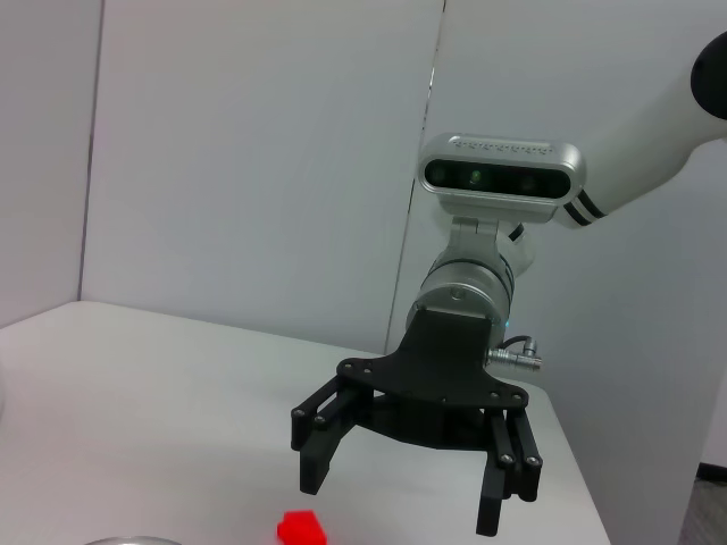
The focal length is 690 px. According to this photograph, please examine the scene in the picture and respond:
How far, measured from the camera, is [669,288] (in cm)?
83.1

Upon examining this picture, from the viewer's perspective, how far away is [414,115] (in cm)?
82.4

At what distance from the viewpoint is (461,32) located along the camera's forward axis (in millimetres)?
805

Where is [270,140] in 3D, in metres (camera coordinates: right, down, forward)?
(-0.103, -0.166, 0.837)

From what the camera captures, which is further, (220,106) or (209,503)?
(220,106)

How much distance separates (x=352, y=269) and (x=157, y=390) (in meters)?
0.31

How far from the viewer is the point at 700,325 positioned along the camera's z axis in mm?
836

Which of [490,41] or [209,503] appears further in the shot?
[490,41]

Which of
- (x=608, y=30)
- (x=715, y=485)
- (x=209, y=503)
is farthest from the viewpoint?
(x=715, y=485)

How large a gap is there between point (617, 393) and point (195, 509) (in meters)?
0.59

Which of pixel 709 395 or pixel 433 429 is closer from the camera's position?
pixel 433 429

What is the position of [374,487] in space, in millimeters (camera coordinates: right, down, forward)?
(14, 159, 522)

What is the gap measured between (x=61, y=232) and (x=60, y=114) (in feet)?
0.45

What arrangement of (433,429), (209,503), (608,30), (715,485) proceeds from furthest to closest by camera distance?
(715,485) > (608,30) > (209,503) > (433,429)

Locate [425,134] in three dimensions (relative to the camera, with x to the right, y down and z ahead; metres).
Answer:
(0.083, -0.171, 0.829)

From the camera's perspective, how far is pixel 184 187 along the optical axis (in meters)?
0.85

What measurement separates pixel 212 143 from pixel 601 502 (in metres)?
0.66

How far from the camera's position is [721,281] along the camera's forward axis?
0.82 meters

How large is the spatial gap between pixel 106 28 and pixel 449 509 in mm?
665

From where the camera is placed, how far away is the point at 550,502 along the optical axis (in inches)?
21.32

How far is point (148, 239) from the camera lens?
86.9cm

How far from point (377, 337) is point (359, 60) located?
0.34 meters

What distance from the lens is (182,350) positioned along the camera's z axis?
75.9cm
